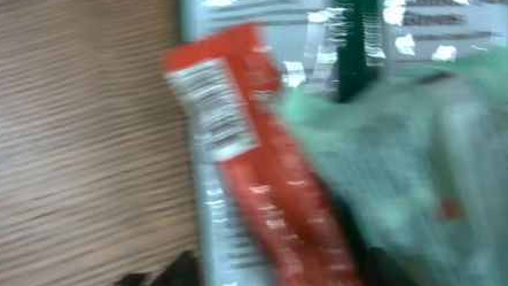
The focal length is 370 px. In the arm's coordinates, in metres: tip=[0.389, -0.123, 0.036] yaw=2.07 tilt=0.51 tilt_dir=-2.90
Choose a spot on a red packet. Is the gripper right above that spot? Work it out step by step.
Red packet: pixel (223, 79)
Spot straight below the gripper: (274, 248)
Offset right in the picture ≈ -0.017 m
Offset up in the picture ≈ 0.053 m
Picture right, in the arm's axes = (cos(yaw), sin(yaw)) = (cos(2.07), sin(2.07)) = (-0.479, 0.878)
Picture up, in the arm's axes = (-sin(yaw), cos(yaw)) = (-0.878, -0.479)
Move = offset right × picture right + offset up × picture up = -0.017 × (-0.479, 0.878) + 0.053 × (-0.878, -0.479) = (-0.038, -0.040) m
Target = tip + move = (0.389, -0.123) + (-0.038, -0.040) = (0.351, -0.163) m
Distance to move = √((-0.038)² + (-0.040)²) = 0.055 m
Lined up (within 0.02 m)? 0.055 ≥ 0.02, so no
